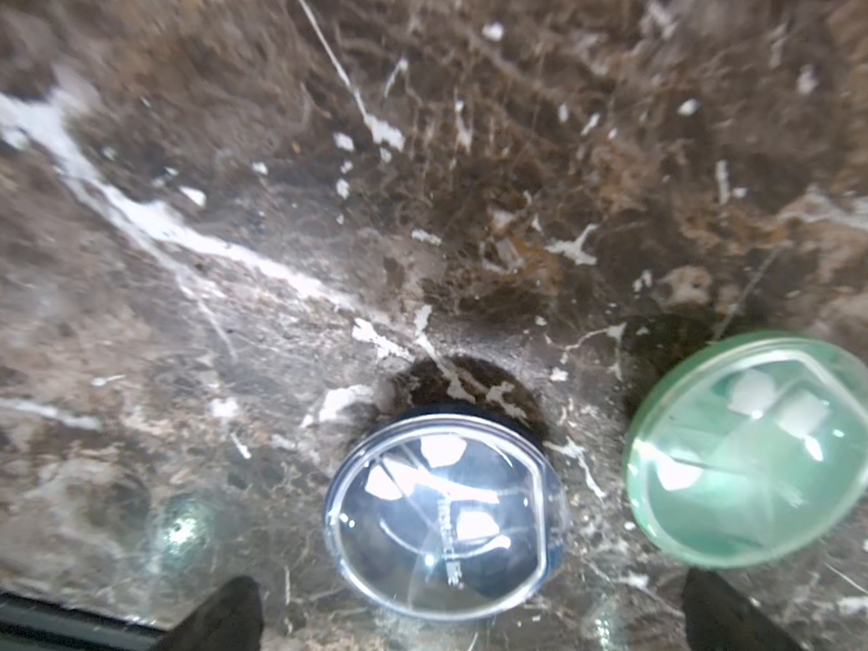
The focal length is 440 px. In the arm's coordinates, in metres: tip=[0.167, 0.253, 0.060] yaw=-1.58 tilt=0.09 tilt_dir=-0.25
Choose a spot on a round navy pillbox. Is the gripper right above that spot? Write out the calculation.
Round navy pillbox: pixel (444, 514)
Going straight down, the gripper lands at: (473, 475)
Error right in the image ≈ -0.009 m
Error up in the image ≈ -0.013 m
Image right, in the arm's axes = (cos(yaw), sin(yaw)) = (cos(-1.58), sin(-1.58)) = (-0.009, -1.000)
Image up, in the arm's axes = (-sin(yaw), cos(yaw)) = (1.000, -0.009)
Move = error right × image right + error up × image up = -0.009 × (-0.009, -1.000) + (-0.013) × (1.000, -0.009) = (-0.013, 0.009) m
New position = tip + move = (0.167, 0.253) + (-0.013, 0.009) = (0.154, 0.262) m
Length of the move = √((-0.013)² + 0.009²) = 0.016 m
Lined up (within 0.02 m)? 0.016 < 0.02, so yes
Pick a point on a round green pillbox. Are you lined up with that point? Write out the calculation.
Round green pillbox: pixel (757, 447)
Going straight down, the gripper lands at: (473, 475)
Error right in the image ≈ 0.090 m
Error up in the image ≈ 0.005 m
Image right, in the arm's axes = (cos(yaw), sin(yaw)) = (cos(-1.58), sin(-1.58)) = (-0.009, -1.000)
Image up, in the arm's axes = (-sin(yaw), cos(yaw)) = (1.000, -0.009)
Move = error right × image right + error up × image up = 0.090 × (-0.009, -1.000) + 0.005 × (1.000, -0.009) = (0.004, -0.090) m
New position = tip + move = (0.167, 0.253) + (0.004, -0.090) = (0.171, 0.163) m
Length of the move = √(0.004² + (-0.090)²) = 0.090 m
Lined up (within 0.02 m)? 0.090 ≥ 0.02, so no
